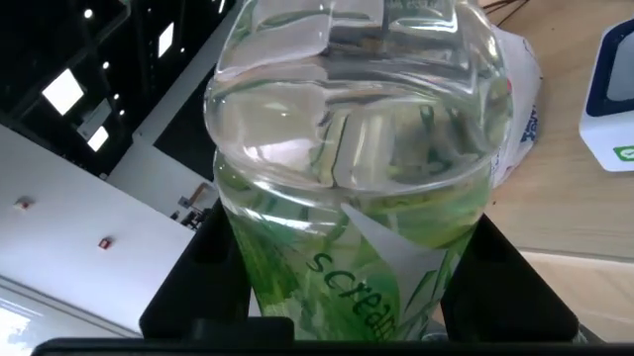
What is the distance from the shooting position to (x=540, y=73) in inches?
16.73

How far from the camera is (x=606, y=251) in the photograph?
248mm

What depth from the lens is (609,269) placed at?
0.793 feet

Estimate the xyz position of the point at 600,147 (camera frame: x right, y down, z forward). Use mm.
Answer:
(230, -25, 259)

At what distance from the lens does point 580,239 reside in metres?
0.27

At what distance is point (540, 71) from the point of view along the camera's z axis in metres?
0.43

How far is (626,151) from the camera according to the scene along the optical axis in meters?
0.25

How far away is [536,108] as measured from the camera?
0.40 meters

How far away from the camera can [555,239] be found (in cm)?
28.2

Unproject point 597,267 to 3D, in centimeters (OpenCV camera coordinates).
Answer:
(21.7, 6.9, 24.7)

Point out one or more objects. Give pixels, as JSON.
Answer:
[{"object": "bottle", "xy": [347, 198]}]
